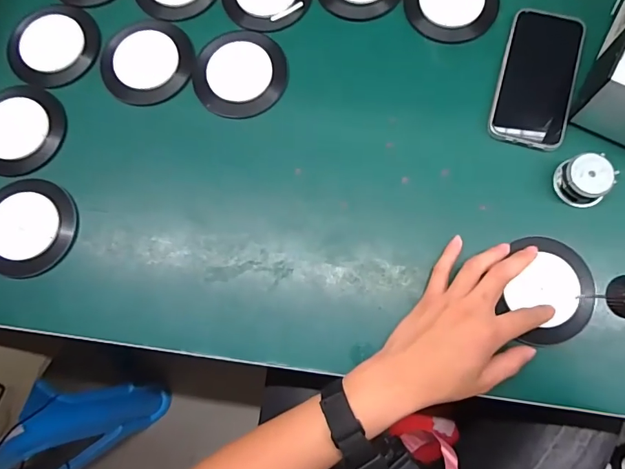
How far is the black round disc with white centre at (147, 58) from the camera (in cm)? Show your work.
Edges: (100, 62), (194, 62)
Real size ≈ 10.2 cm
Apparent size = 194 - 100 = 94 px
Focal length ≈ 430 px
Depth = focal length * real size / apparent size = 430 * 10.2 / 94 = 46.7 cm
